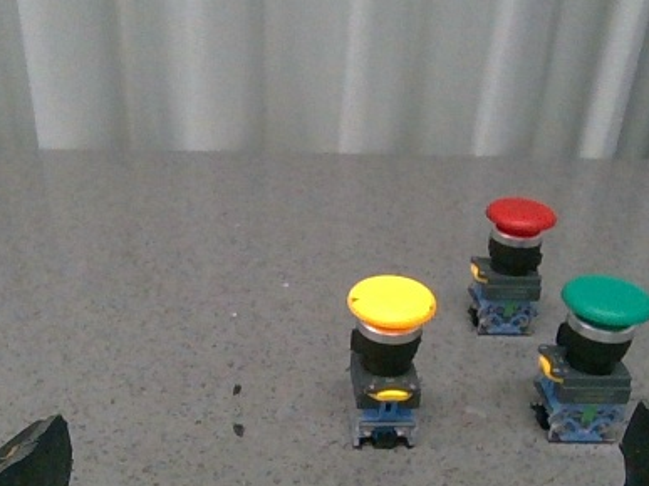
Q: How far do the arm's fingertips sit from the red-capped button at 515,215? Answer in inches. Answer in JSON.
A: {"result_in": 12.2}
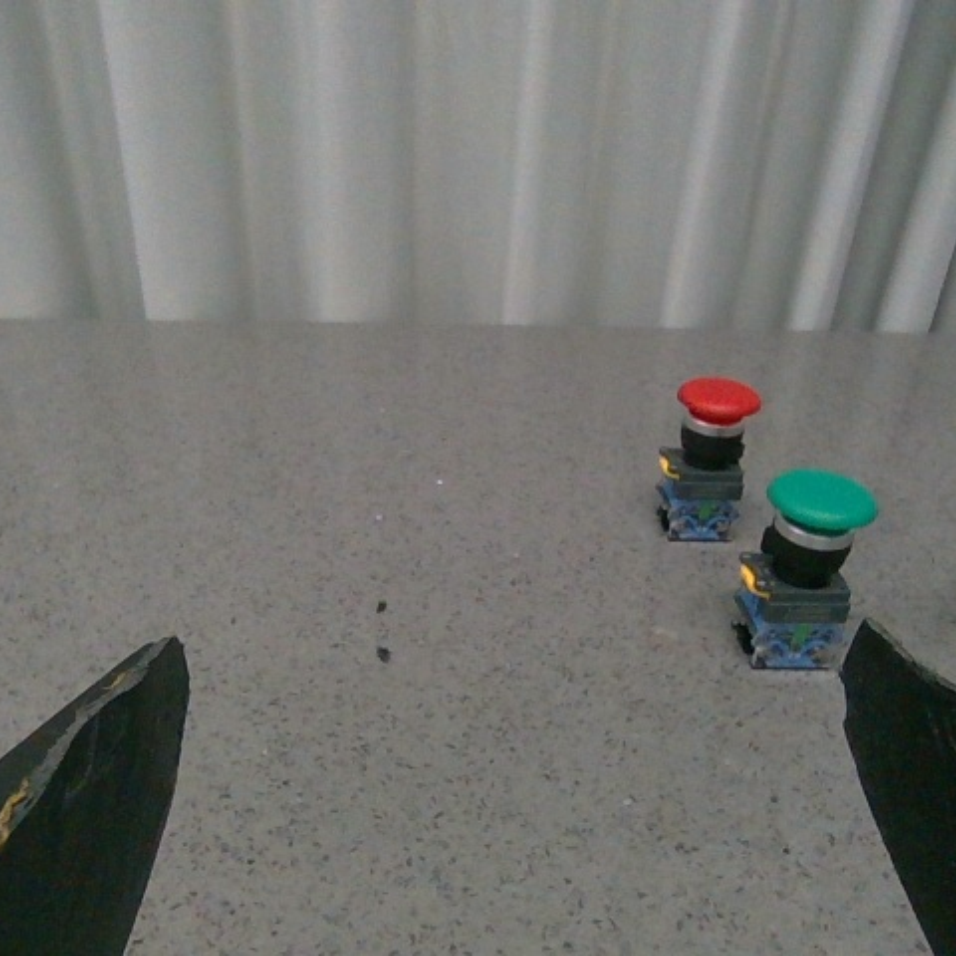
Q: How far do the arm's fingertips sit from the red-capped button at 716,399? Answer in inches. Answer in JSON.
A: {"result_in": 12.1}
